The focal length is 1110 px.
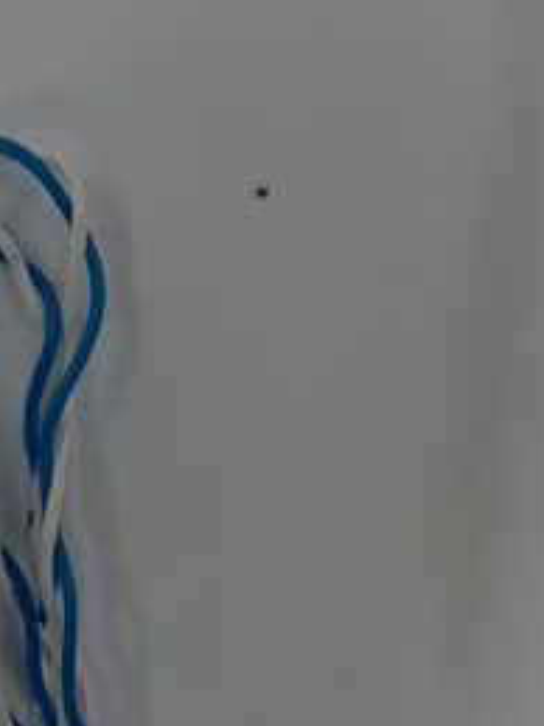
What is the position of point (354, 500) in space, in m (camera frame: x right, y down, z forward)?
(0.007, 0.012, 0.096)

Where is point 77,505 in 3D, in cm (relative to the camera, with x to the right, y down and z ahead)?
(-1.6, 1.2, 9.1)

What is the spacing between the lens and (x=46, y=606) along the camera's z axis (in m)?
0.091

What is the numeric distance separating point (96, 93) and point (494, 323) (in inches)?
1.47

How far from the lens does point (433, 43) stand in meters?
0.092

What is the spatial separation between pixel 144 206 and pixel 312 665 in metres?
0.042

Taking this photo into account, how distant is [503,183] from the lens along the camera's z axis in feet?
0.312

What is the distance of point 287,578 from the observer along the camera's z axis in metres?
0.095

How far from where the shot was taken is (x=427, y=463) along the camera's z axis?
0.097 meters

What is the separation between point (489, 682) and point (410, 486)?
0.021 meters

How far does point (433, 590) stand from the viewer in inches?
3.88

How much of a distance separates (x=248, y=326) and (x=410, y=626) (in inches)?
1.21

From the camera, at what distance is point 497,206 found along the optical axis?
9.5cm

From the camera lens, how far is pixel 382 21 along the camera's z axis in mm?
91

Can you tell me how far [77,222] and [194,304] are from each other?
0.037 feet

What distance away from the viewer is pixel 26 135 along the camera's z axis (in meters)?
0.086

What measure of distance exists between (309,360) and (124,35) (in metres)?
0.029

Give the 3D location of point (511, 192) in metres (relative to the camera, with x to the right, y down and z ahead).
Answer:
(0.019, -0.013, 0.095)
